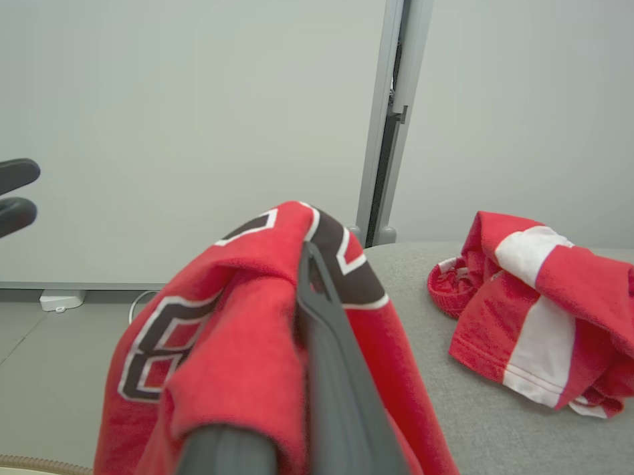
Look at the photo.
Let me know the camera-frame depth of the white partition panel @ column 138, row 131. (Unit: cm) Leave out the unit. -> 58.9
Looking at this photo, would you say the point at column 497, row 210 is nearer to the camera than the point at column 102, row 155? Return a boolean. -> false
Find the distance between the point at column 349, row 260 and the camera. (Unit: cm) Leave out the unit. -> 10.1
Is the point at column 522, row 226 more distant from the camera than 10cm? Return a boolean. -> true
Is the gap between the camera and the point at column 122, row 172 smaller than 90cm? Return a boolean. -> true
